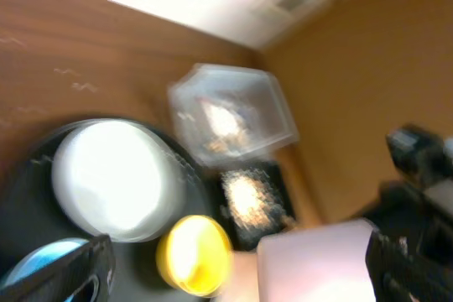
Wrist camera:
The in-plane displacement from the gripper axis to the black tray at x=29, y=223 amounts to 24.9 centimeters left and 14.3 centimeters down.
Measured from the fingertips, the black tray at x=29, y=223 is 33.6 centimeters away.
